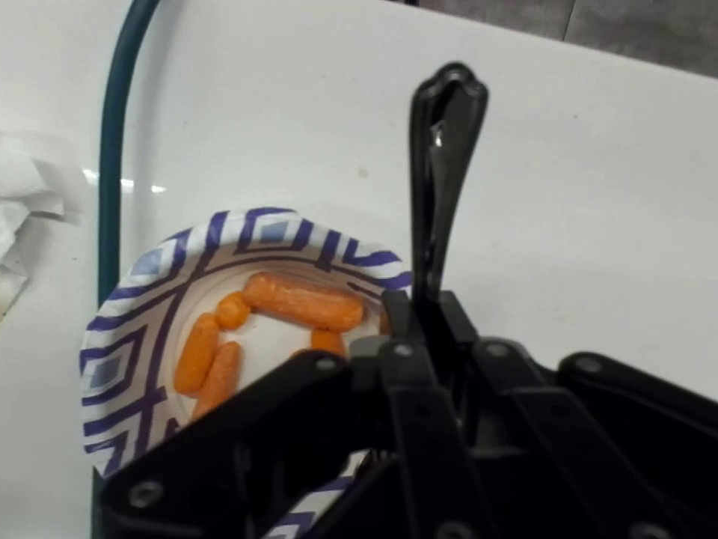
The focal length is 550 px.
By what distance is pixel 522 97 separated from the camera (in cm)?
23.1

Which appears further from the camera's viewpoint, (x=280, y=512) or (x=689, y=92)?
(x=689, y=92)

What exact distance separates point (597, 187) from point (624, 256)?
33 millimetres

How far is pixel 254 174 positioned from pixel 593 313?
160 mm

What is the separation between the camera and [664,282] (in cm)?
25.0

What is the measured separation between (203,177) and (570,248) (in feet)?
0.526

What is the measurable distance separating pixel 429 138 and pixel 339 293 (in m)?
0.099

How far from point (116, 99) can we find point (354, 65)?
95mm

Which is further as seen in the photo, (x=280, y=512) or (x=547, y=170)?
(x=547, y=170)

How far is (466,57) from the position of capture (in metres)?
0.226

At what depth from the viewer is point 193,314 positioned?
0.772ft

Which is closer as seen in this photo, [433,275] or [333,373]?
[333,373]

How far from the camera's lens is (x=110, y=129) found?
0.205m

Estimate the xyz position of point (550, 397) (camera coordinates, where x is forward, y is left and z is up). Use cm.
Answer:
(10.5, -3.5, -2.4)

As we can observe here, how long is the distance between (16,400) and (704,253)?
0.314 m

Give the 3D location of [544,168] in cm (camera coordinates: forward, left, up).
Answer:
(23.7, -7.7, 4.2)

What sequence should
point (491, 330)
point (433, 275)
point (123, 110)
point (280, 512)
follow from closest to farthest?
1. point (280, 512)
2. point (433, 275)
3. point (123, 110)
4. point (491, 330)

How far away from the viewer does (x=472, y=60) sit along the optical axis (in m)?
0.227

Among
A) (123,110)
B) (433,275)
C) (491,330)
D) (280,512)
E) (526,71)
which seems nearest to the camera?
(280,512)

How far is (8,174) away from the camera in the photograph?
0.205 m

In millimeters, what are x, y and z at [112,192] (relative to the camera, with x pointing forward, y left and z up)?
(208, 96, 30)

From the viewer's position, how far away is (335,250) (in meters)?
0.202

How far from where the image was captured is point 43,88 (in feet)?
0.719
